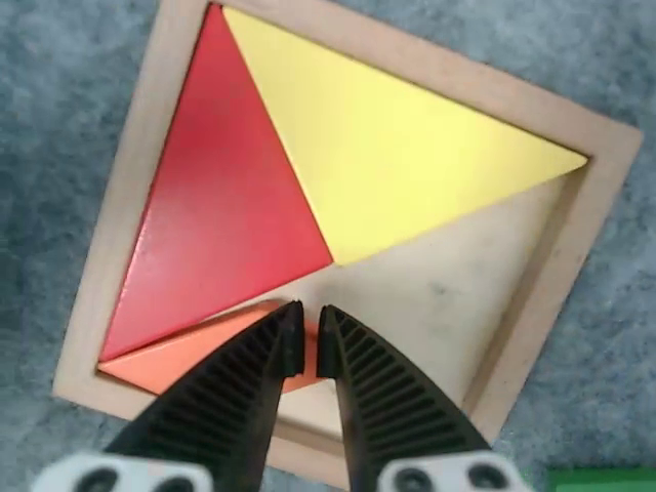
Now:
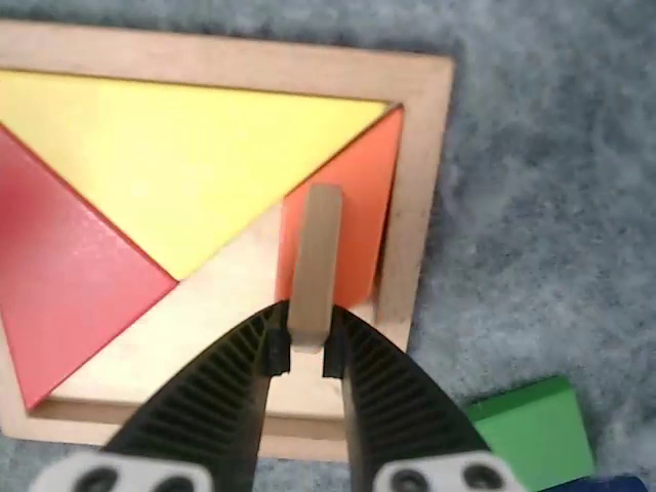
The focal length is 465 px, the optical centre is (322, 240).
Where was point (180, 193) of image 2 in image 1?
[372, 178]
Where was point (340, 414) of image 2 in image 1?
hidden
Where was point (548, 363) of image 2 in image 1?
[626, 443]
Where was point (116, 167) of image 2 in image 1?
[325, 138]
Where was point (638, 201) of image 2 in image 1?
out of view
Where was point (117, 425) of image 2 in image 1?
hidden
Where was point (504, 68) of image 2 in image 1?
out of view
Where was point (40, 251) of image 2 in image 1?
[212, 196]
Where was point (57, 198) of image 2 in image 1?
[257, 150]
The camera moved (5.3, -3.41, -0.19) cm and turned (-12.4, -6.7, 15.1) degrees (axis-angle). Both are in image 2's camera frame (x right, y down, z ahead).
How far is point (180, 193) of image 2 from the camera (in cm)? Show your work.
Same point in image 1: (372, 178)
Lens distortion: small
Without the rotation = (372, 178) rotated by (12.4, 6.7, -15.1) degrees = (399, 50)
Disparity in x = 399 - 180 = 219 px
Pixels from centre = 399 - 322 = 77 px
Depth = (focal length · move right - pixels from centre · move ahead) / disparity = (465 · 5.3 - 77 · (-0.19)) / 219 = (2464.5 - (-14.63)) / 219 = 2479.13 / 219 = 11.3 cm
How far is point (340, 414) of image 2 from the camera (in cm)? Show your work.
Same point in image 1: hidden, so can't triangulate
Estimated depth ≈ 14.9 cm
